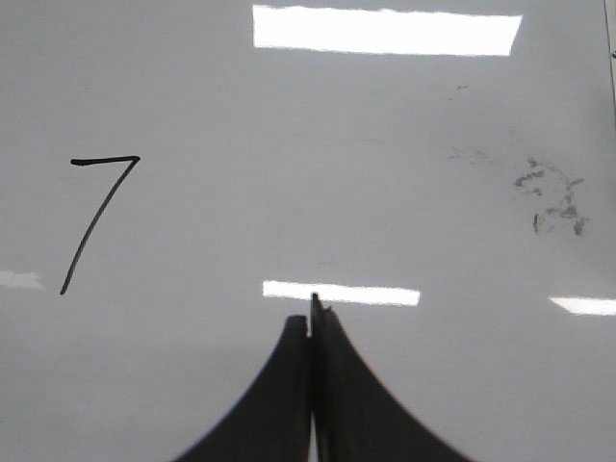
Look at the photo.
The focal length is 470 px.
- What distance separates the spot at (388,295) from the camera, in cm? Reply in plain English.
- The z-distance from the camera to the spot at (388,295) is 33.7 centimeters.
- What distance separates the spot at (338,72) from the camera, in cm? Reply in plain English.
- The z-distance from the camera to the spot at (338,72) is 37.7 centimeters.
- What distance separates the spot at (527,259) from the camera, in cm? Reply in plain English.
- The z-distance from the camera to the spot at (527,259) is 34.3 centimeters.
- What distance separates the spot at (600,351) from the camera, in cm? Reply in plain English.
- The z-distance from the camera to the spot at (600,351) is 32.8 centimeters.
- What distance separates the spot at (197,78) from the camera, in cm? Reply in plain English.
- The z-distance from the camera to the spot at (197,78) is 37.6 centimeters.
